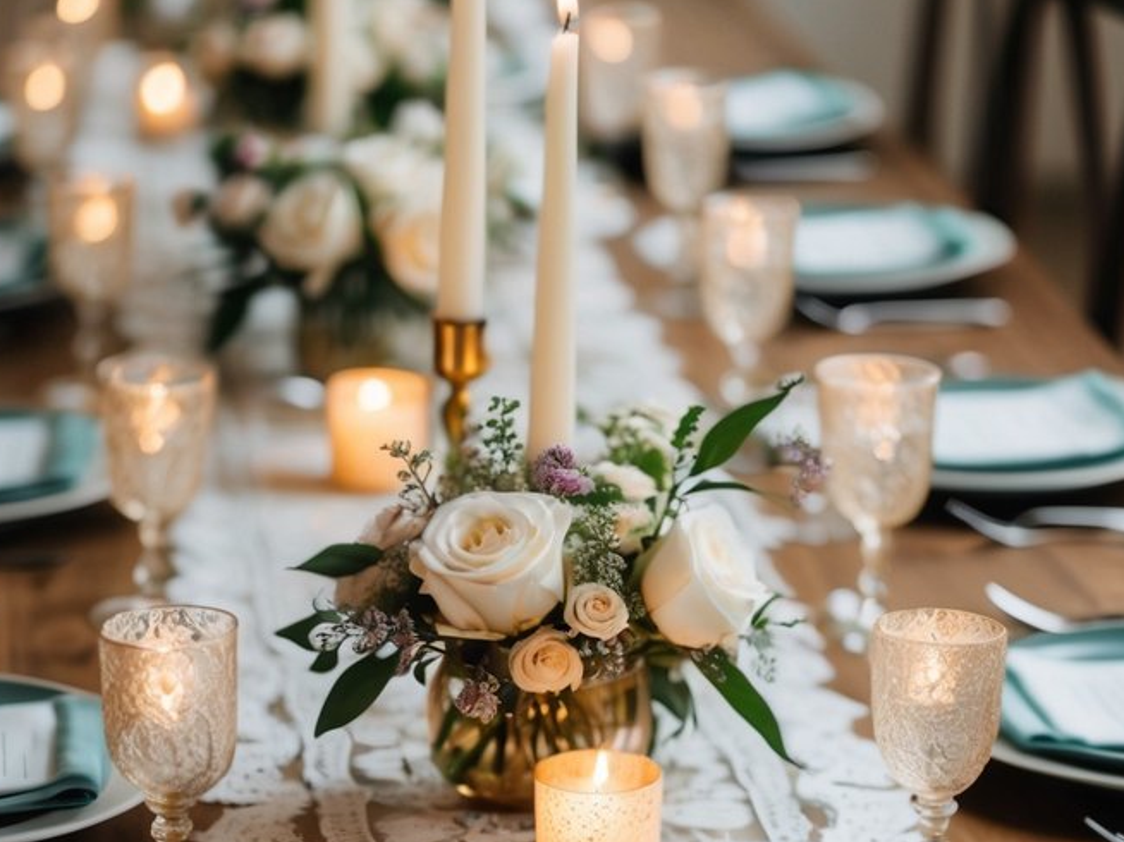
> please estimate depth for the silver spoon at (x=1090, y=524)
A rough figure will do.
Roughly 8 feet.
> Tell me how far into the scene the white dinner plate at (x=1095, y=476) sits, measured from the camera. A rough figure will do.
Approximately 8 feet.
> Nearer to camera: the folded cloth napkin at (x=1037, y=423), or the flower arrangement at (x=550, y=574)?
The flower arrangement, I think.
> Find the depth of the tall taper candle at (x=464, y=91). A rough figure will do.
It's 7 feet away.
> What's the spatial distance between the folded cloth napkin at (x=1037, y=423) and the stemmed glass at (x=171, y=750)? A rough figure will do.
3 feet or so.
